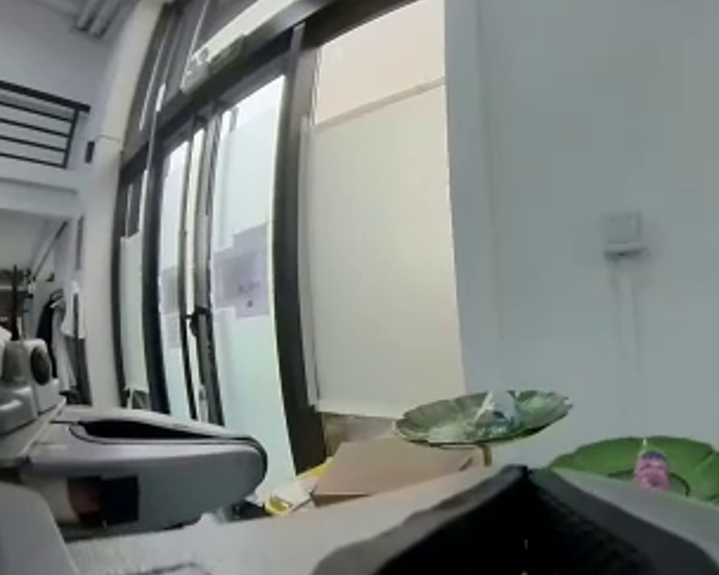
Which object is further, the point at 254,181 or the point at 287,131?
the point at 254,181

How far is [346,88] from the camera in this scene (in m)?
1.559

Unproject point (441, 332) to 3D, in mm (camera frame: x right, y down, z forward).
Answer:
(258, 148, 1155)

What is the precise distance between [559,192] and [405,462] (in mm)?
652

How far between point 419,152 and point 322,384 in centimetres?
100.1

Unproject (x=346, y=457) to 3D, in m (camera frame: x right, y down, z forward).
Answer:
(-0.047, 0.371, 0.783)

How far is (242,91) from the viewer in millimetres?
2023

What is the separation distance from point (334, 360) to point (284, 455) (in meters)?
0.591

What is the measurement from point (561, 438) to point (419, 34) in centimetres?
155.4

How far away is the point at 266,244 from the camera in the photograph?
5.758 feet

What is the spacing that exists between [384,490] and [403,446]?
0.486 ft

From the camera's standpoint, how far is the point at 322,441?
159.0cm

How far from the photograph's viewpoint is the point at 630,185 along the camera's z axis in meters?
0.536

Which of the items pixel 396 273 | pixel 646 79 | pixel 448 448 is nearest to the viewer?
pixel 448 448

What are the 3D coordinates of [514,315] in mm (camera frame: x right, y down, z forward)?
(313, 60, 690)

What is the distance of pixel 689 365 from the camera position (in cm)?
45.1

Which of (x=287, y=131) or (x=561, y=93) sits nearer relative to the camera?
(x=561, y=93)

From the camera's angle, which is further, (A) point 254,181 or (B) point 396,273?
(A) point 254,181

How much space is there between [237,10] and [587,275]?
8.668 ft

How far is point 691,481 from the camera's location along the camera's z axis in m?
0.217

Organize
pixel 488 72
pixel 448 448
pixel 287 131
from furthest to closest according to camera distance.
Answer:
pixel 287 131 → pixel 488 72 → pixel 448 448

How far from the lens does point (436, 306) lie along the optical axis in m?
1.168

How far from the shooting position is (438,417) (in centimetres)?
33.8
